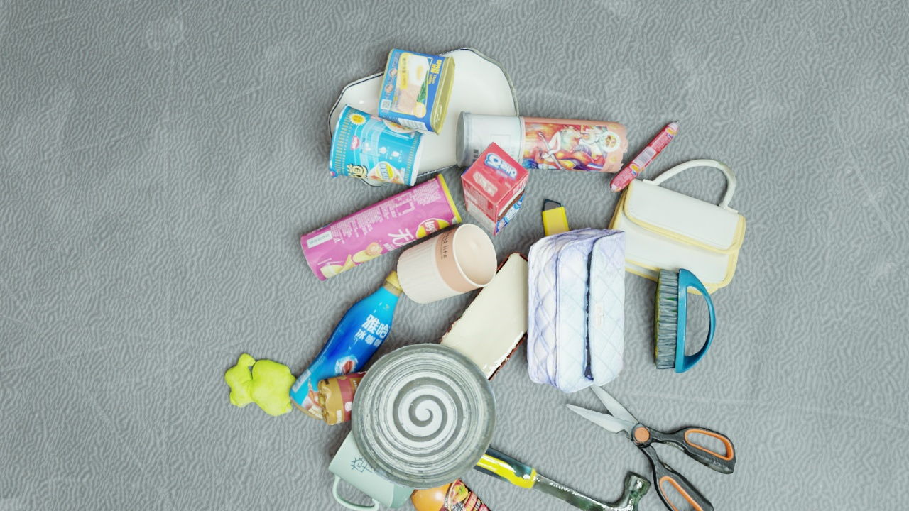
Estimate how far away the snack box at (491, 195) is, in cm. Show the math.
Edges: (517, 162), (470, 214)
Real size ≈ 8.8 cm
Size in the image = √((517 − 470)² + (214 − 162)²) = 70 px
Focal length ≈ 650 px
Distance = focal length × real size / size in the image = 650 × 8.8 / 70 = 81.7 cm
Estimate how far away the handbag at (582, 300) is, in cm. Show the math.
Edges: (575, 230), (572, 392)
Real size ≈ 20.1 cm
Size in the image = √((575 − 572)² + (392 − 230)²) = 162 px
Distance = focal length × real size / size in the image = 650 × 20.1 / 162 = 80.6 cm
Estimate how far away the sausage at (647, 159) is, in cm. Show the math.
Edges: (611, 190), (678, 124)
Real size ≈ 12.6 cm
Size in the image = √((678 − 611)² + (190 − 124)²) = 94 px
Distance = focal length × real size / size in the image = 650 × 12.6 / 94 = 87.1 cm
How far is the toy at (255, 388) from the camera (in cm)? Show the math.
Edges: (224, 376), (289, 392)
Real size ≈ 9.3 cm
Size in the image = √((289 − 224)² + (392 − 376)²) = 67 px
Distance = focal length × real size / size in the image = 650 × 9.3 / 67 = 90.2 cm
